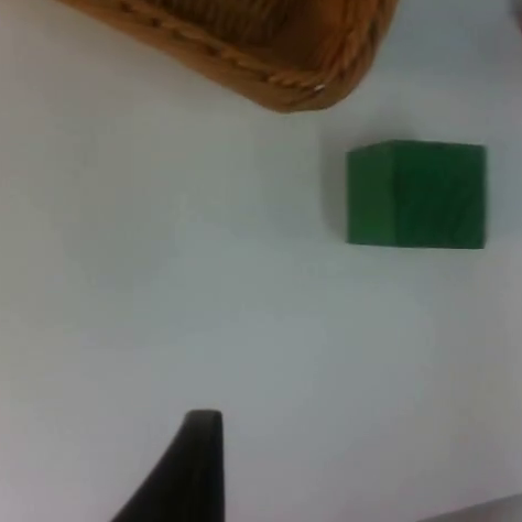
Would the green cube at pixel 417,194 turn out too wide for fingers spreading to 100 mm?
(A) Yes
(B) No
B
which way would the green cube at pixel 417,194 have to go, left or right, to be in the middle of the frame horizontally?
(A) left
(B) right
A
